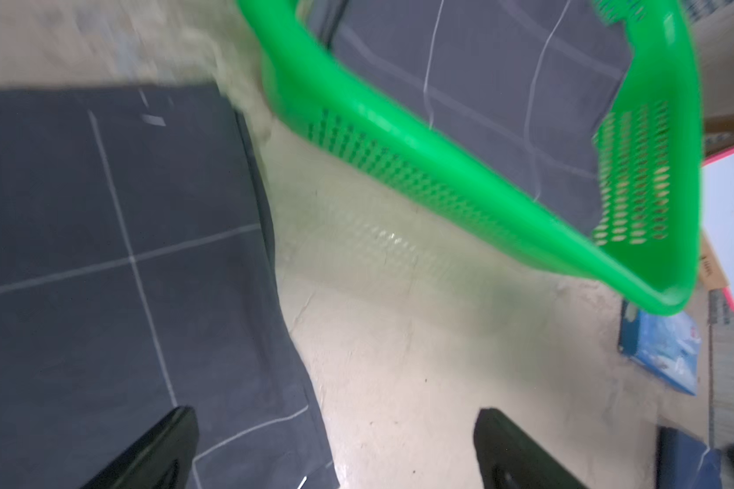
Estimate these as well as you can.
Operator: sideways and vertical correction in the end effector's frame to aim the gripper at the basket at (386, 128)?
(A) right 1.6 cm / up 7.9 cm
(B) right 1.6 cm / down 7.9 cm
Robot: (A)
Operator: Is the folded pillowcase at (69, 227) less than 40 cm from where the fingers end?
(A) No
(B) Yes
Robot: (B)
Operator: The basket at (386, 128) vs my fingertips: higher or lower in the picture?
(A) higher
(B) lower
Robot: (A)
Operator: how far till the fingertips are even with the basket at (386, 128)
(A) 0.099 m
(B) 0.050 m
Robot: (B)
